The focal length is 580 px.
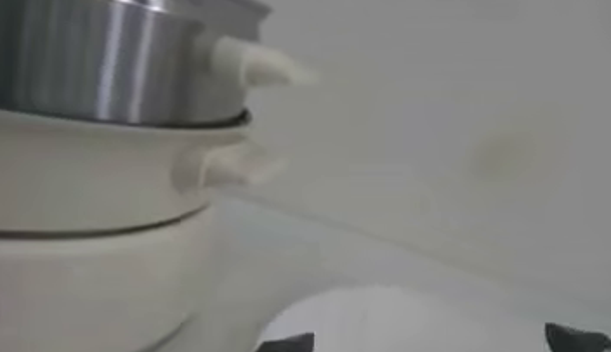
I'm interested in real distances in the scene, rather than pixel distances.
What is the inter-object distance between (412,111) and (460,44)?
0.095 meters

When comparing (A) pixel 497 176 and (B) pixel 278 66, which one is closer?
(B) pixel 278 66

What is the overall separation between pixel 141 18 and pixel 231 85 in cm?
6.9

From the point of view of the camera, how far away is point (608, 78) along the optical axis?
0.610 metres

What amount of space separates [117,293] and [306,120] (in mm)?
412

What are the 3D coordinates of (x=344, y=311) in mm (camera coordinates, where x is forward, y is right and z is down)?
(456, 32, 108)

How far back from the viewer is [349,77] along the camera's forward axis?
685 mm

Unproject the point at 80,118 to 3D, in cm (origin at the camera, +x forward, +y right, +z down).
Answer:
(27.7, -9.7, -2.5)

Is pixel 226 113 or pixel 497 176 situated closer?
pixel 226 113

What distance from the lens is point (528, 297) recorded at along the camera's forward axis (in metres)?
0.626

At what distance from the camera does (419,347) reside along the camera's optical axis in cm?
44.5

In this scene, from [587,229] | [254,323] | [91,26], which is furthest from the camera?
[587,229]

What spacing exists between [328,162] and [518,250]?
256 mm

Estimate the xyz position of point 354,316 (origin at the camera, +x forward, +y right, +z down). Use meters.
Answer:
(0.454, 0.040, 0.112)

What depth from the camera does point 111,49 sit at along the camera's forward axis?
0.276m

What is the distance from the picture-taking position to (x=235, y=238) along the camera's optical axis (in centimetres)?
59.8

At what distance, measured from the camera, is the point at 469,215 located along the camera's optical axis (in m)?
0.678

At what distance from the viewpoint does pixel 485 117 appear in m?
0.653

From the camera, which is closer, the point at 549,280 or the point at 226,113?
the point at 226,113

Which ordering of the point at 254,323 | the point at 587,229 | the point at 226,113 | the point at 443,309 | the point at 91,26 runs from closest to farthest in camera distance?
the point at 91,26, the point at 226,113, the point at 254,323, the point at 443,309, the point at 587,229

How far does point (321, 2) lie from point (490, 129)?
0.800 feet

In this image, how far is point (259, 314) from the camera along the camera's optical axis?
0.454 metres

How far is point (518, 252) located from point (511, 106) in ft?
0.584
